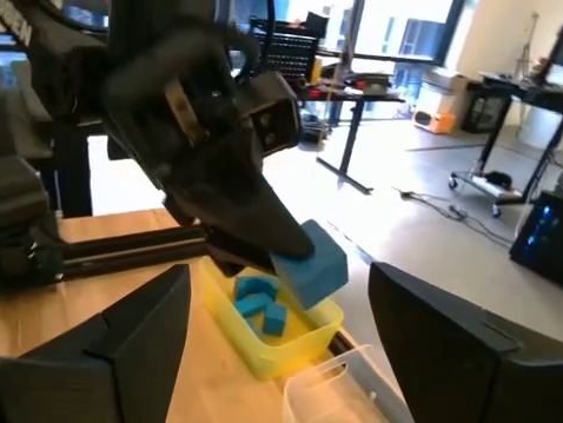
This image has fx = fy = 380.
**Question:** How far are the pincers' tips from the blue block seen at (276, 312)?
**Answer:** Around 43.6 cm, I'd say.

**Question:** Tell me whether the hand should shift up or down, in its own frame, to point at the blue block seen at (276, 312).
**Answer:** The gripper should go down.

